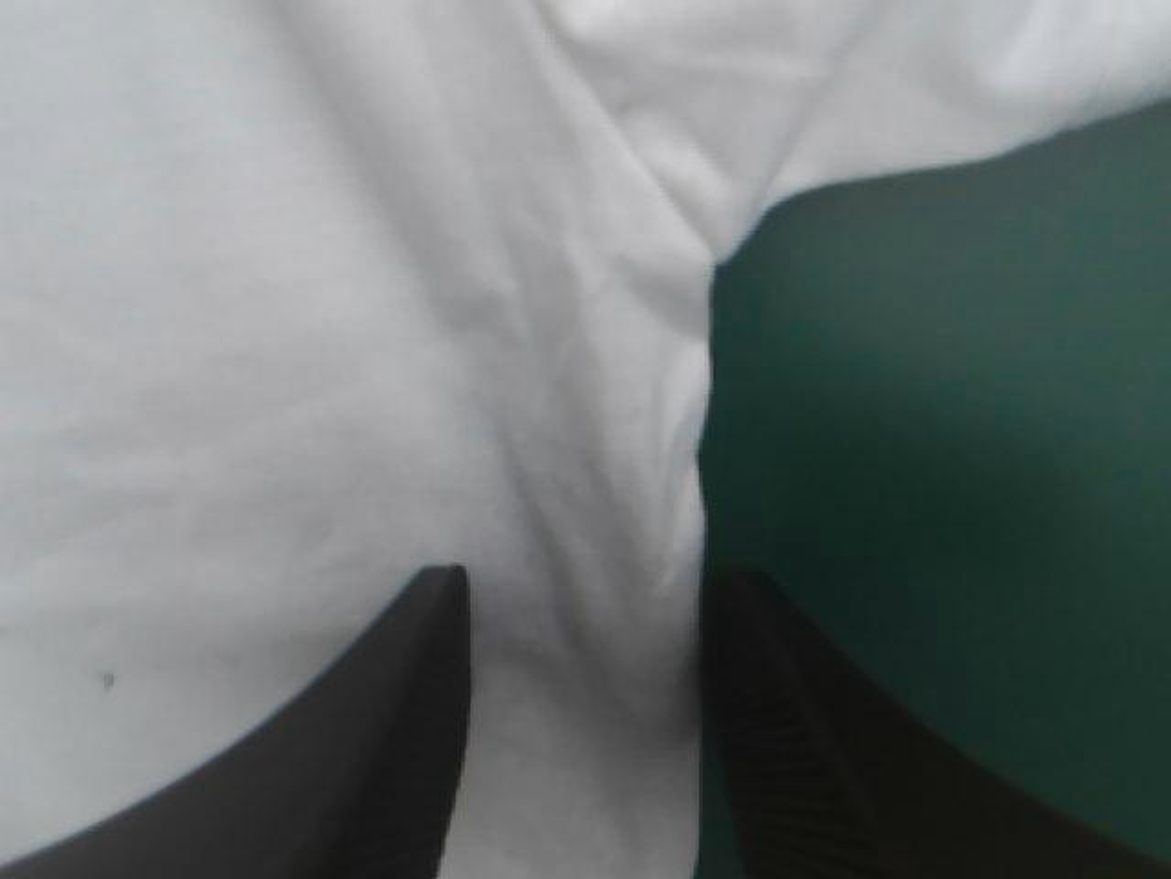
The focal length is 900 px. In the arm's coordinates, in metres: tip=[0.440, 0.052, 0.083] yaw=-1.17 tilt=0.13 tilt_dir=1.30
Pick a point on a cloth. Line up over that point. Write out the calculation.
Cloth: at (355, 266)
Spot straight below the gripper: (593, 634)
Gap right in the picture ~ -0.030 m
Gap up in the picture ~ 0.049 m
Picture right, in the arm's axes = (cos(yaw), sin(yaw)) = (cos(-1.17), sin(-1.17)) = (0.390, -0.921)
Picture up, in the arm's axes = (-sin(yaw), cos(yaw)) = (0.921, 0.390)
Move = gap right * picture right + gap up * picture up = -0.030 * (0.390, -0.921) + 0.049 * (0.921, 0.390) = (0.033, 0.047) m
New position = tip + move = (0.440, 0.052) + (0.033, 0.047) = (0.473, 0.099) m
Distance to move = sqrt(0.033**2 + 0.047**2) = 0.057 m
Lined up before moving (within 0.02 m)? 0.057 >= 0.02, so no
